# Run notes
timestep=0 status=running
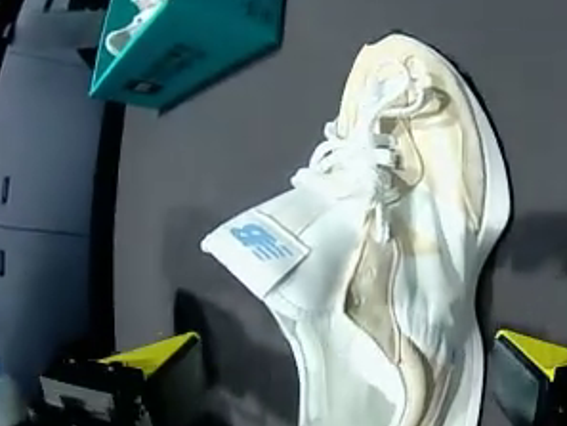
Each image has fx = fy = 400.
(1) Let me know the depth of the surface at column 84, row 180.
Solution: 2.352 m from the camera.
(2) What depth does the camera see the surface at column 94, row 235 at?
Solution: Close to 2.396 m.
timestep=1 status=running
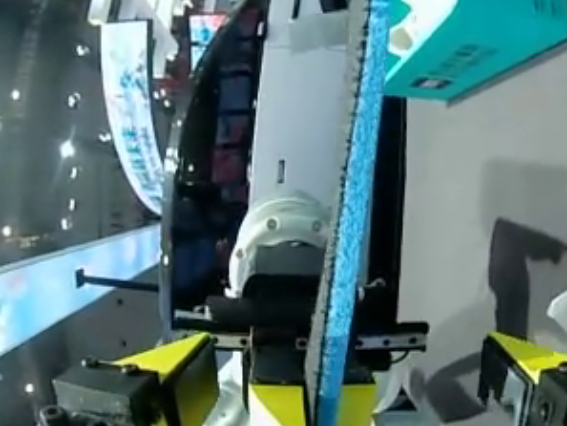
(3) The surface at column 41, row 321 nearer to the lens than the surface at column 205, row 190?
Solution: nope
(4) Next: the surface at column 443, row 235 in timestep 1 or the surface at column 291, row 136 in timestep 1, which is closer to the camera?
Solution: The surface at column 443, row 235 in timestep 1, by the look of it.
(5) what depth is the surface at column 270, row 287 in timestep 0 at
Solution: It's about 0.168 m away.
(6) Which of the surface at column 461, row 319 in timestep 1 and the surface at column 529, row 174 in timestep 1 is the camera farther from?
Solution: The surface at column 461, row 319 in timestep 1 lies farther out.
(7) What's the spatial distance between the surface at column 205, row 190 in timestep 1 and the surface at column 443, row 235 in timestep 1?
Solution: 2.214 m or so.
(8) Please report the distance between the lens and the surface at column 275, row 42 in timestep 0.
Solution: I'd say 0.430 m.
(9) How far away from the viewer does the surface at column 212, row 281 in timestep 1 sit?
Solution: Looks like 2.761 m.
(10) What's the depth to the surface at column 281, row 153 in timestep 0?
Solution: The depth is 0.413 m.
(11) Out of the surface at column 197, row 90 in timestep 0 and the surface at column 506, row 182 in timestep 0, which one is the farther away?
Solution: The farther one is the surface at column 197, row 90 in timestep 0.
